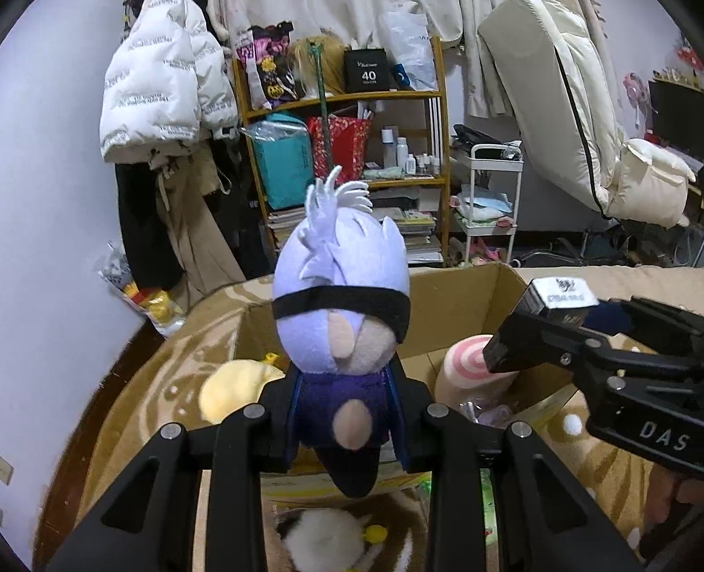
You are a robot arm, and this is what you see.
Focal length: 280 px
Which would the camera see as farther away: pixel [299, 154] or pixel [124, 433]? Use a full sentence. Between pixel [299, 154] and pixel [124, 433], the object deeper in the scene is pixel [299, 154].
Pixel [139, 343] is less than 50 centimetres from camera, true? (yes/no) No.
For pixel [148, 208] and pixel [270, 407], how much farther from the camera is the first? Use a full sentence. Pixel [148, 208] sits deeper in the scene than pixel [270, 407], by 62.3 centimetres.
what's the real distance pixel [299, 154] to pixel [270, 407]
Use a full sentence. Pixel [270, 407] lies at a distance from pixel [299, 154] of about 89.9 centimetres.
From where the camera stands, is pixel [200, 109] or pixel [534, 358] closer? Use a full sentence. Between pixel [200, 109] and pixel [534, 358], the lens is nearest to pixel [534, 358].
